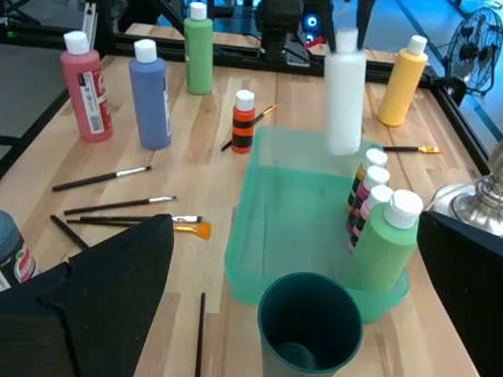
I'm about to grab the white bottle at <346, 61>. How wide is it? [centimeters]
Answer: Approximately 4.6 centimeters
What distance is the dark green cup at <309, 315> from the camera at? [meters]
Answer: Approximately 0.343 meters
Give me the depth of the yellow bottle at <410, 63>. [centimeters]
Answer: Approximately 62.3 centimeters
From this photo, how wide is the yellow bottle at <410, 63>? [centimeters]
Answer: Approximately 4.8 centimeters
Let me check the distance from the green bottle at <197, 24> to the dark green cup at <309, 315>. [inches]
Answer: Approximately 19.8 inches
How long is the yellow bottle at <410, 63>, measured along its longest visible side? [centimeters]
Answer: Approximately 16.6 centimeters
